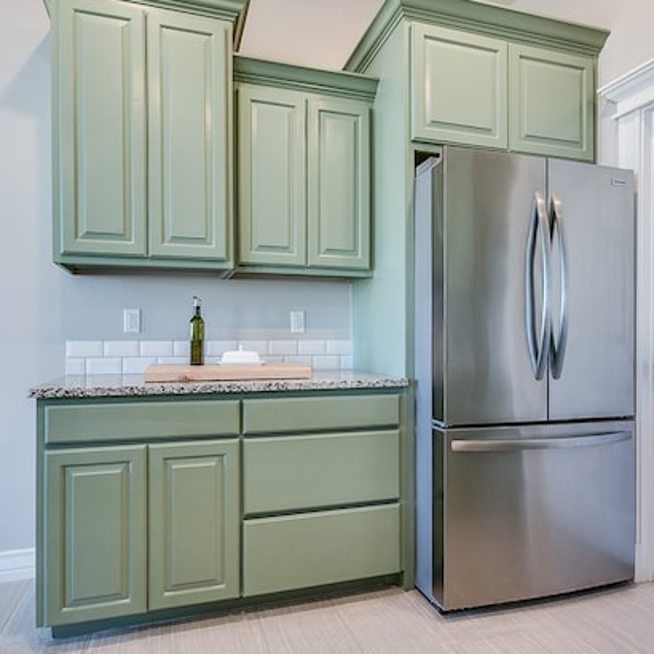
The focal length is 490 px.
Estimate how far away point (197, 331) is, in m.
2.434
